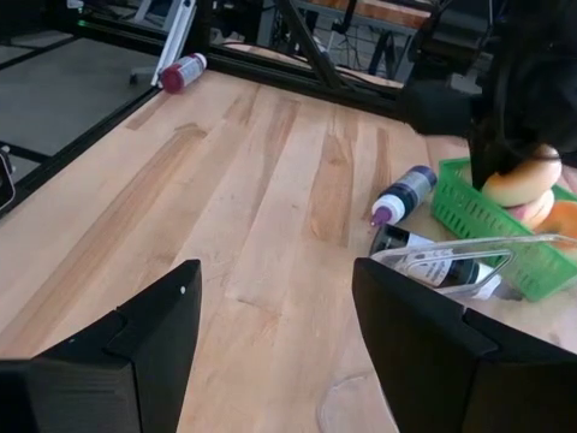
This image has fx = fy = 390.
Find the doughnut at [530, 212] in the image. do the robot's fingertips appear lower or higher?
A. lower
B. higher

A

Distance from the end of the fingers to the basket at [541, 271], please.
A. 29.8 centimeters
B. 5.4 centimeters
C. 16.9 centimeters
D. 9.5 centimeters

A

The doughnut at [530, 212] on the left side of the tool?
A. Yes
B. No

B

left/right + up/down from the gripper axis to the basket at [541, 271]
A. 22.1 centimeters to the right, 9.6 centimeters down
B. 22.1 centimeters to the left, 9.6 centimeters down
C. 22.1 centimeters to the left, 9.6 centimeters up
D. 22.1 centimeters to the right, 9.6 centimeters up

A

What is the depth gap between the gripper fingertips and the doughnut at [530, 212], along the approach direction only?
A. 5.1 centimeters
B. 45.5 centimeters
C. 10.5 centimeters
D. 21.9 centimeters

D

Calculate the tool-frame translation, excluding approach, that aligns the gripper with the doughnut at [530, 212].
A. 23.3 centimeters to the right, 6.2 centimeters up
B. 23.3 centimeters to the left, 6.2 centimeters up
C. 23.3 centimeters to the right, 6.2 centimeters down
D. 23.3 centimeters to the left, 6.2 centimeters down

C

